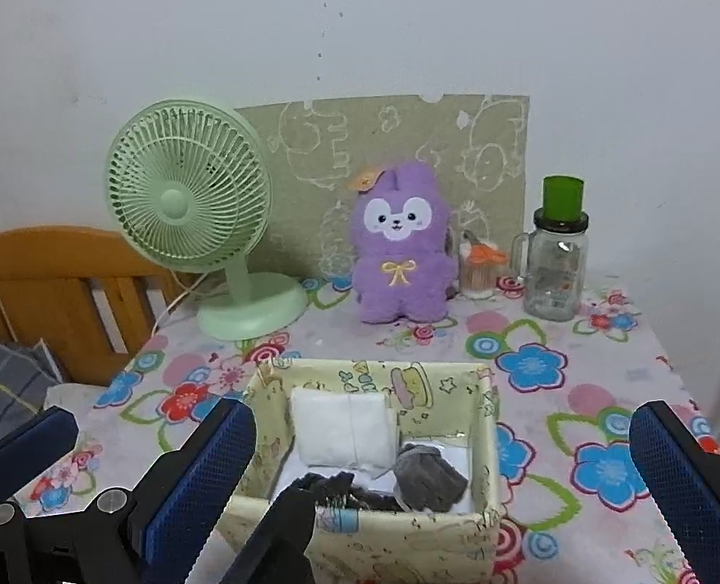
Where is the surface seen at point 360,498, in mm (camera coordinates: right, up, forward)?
(-4, -155, 318)

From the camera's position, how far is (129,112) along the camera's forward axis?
0.68 m

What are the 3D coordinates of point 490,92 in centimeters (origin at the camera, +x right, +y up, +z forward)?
(17.8, 28.4, 57.9)

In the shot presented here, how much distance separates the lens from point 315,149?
2.181ft

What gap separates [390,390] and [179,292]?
53.6cm

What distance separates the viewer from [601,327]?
0.54 meters

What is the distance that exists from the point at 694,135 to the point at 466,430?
581 mm

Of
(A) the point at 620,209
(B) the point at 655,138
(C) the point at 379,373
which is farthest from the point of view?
(A) the point at 620,209

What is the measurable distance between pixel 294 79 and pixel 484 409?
536mm

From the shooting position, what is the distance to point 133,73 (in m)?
0.64

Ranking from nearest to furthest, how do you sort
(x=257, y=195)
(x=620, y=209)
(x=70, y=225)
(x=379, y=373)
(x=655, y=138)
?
(x=379, y=373), (x=257, y=195), (x=655, y=138), (x=620, y=209), (x=70, y=225)

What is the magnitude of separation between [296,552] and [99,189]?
2.837ft

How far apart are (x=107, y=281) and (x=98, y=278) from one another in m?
0.04

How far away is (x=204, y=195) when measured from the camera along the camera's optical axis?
1.571 ft

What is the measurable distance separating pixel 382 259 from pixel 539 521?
1.240ft

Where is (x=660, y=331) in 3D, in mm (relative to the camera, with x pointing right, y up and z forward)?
(549, -80, 703)

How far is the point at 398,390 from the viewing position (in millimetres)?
379

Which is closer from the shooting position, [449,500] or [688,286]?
[449,500]

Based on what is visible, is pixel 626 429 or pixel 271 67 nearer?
pixel 626 429

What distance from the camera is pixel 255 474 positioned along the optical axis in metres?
0.34

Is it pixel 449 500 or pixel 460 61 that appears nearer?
pixel 449 500

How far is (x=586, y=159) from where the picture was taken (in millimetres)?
595

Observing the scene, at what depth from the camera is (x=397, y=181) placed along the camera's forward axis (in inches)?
24.76
